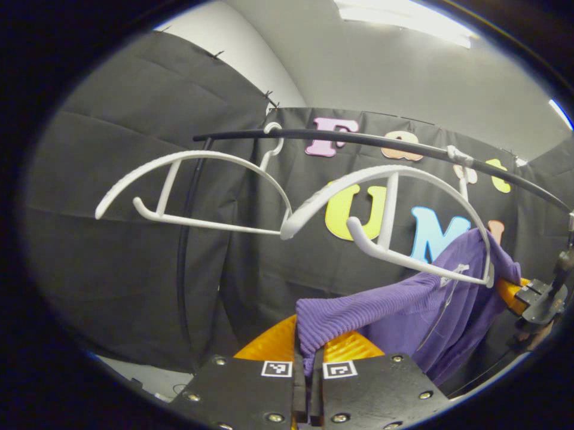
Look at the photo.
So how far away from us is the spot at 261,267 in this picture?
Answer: Somewhere near 85.2 cm.
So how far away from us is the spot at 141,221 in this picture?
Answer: Somewhere near 60.4 cm.
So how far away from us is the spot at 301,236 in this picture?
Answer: Somewhere near 85.9 cm.
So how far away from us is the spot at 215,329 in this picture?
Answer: Somewhere near 83.1 cm.
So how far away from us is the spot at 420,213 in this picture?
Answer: Somewhere near 70.6 cm.
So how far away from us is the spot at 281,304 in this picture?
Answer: Somewhere near 77.6 cm.
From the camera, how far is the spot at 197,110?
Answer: It's 73.5 cm away.
